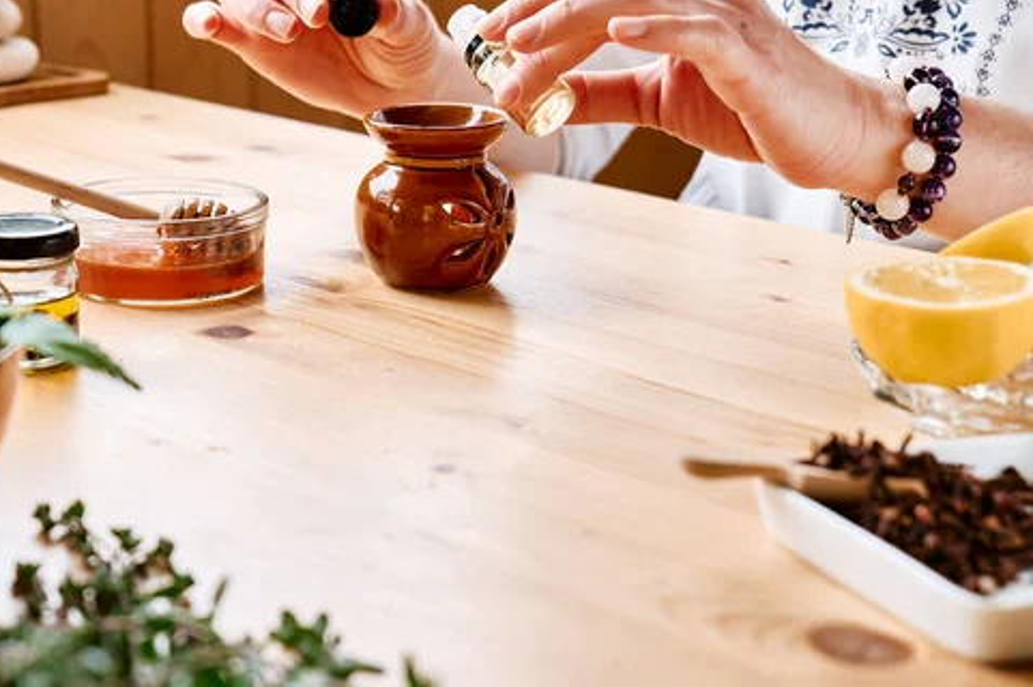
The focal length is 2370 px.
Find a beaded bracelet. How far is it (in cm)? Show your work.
Location: (915, 155)
Opposite edges: (890, 239), (941, 71)
Span in the image = sqrt((941 - 890)^2 + (239 - 71)^2) = 176 px
Actual span ≈ 7.4 cm
Distance = focal length * actual span / span in the image = 2370 * 7.4 / 176 = 99.6 cm
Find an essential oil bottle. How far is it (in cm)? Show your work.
Location: (501, 67)
Opposite edges: (452, 18), (561, 125)
Span in the image = sqrt((561 - 452)^2 + (125 - 18)^2) = 153 px
Actual span ≈ 6.3 cm
Distance = focal length * actual span / span in the image = 2370 * 6.3 / 153 = 97.6 cm
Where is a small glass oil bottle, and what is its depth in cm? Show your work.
Location: (26, 271)
Opposite edges: (11, 213), (52, 368)
Span in the image = sqrt((52 - 11)^2 + (368 - 213)^2) = 160 px
Actual span ≈ 5.9 cm
Distance = focal length * actual span / span in the image = 2370 * 5.9 / 160 = 87.4 cm
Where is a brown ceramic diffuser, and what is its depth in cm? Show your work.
Location: (434, 198)
Opposite edges: (432, 288), (439, 104)
Span in the image = sqrt((439 - 432)^2 + (288 - 104)^2) = 184 px
Actual span ≈ 7.5 cm
Distance = focal length * actual span / span in the image = 2370 * 7.5 / 184 = 96.6 cm
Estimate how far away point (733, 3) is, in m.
0.95
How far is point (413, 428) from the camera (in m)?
0.82
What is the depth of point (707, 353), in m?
0.90
